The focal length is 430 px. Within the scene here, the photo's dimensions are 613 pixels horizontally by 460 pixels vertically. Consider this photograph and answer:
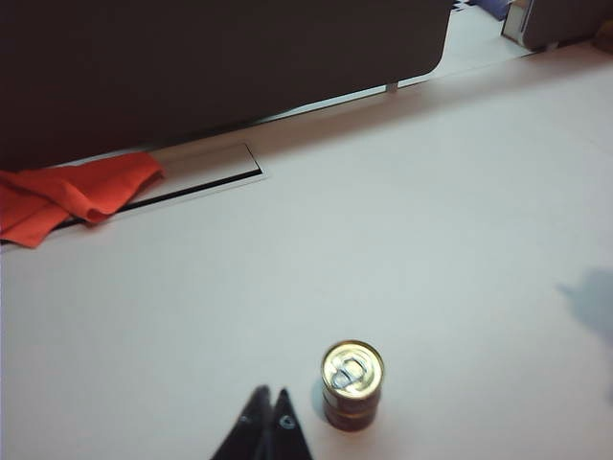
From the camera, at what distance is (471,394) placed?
426mm

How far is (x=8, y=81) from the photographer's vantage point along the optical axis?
22.17 inches

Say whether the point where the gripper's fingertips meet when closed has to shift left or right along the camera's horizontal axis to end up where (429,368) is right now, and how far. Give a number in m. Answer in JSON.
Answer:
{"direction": "right", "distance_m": 0.127}

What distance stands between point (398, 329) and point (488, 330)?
0.315 ft

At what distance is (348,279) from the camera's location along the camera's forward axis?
0.53 meters

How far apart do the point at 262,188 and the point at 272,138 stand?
133 millimetres

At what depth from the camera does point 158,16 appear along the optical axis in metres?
0.58

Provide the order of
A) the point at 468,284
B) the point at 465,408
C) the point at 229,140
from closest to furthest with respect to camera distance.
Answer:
the point at 465,408 < the point at 468,284 < the point at 229,140

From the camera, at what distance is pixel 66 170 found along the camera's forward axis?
66.1cm

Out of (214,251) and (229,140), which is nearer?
(214,251)

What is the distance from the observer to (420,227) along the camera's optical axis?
590mm

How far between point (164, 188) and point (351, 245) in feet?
1.00

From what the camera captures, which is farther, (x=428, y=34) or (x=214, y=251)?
(x=428, y=34)

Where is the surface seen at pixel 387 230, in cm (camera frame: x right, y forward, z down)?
(9.8, 58.7, -0.1)

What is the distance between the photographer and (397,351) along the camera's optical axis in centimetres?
46.0

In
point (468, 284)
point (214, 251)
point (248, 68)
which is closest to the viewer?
point (468, 284)

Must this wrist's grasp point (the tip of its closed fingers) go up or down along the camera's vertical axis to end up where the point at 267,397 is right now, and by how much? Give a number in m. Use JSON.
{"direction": "down", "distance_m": 0.126}

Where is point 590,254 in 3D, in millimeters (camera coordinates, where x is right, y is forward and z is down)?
(346, 549, 29)

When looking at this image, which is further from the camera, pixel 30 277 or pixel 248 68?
pixel 248 68

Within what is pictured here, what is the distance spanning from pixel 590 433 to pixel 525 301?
148 millimetres

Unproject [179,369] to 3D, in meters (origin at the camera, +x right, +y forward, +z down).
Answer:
(-0.140, 0.452, 0.143)

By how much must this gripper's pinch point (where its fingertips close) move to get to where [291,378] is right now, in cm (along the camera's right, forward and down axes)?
(-1.4, 34.7, 11.1)

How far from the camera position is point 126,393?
0.43 m

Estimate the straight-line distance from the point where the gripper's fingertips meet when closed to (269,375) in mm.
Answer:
369

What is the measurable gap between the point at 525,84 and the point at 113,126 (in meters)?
0.76

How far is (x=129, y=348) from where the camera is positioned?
471mm

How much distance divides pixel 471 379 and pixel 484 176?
0.34m
